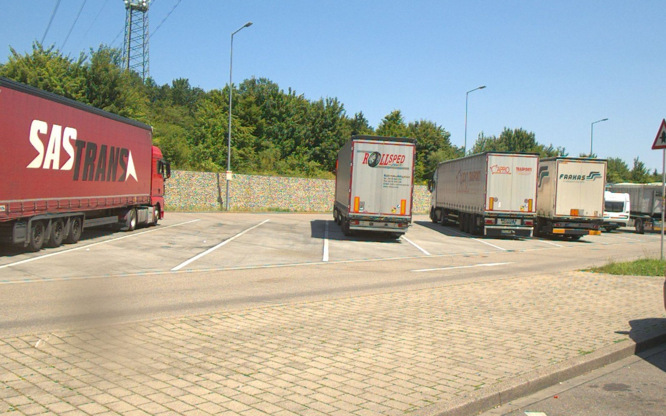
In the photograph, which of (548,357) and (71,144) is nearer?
(548,357)

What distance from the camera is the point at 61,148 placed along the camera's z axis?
1877 centimetres

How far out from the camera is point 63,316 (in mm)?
8722

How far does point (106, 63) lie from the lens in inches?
1760

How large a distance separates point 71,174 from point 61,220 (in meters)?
1.33

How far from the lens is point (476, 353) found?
22.0 feet

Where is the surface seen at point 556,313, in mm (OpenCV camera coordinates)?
(3078, 1380, 9210)

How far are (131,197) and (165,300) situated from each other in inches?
629

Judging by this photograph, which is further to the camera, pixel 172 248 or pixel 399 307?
pixel 172 248

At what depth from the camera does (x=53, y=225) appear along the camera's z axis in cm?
1859

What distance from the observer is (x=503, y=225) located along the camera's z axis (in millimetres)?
32194

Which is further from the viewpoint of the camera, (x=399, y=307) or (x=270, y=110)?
(x=270, y=110)

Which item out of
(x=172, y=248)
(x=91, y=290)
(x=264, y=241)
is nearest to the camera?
(x=91, y=290)

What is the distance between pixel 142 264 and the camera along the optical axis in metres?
16.3

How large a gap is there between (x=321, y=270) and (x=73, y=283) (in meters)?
5.62

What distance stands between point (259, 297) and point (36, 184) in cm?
932

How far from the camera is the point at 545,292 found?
1129 cm

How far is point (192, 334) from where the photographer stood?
7.12m

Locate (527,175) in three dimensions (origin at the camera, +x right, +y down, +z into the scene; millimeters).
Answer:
(9281, -1470, 32019)

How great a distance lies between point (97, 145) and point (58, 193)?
3216 millimetres

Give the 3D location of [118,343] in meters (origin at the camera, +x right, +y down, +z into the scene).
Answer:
(-2.11, 1.27, 6.63)

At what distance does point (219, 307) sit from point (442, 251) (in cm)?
1534

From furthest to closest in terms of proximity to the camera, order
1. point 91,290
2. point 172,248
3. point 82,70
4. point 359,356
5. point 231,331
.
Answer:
point 82,70, point 172,248, point 91,290, point 231,331, point 359,356
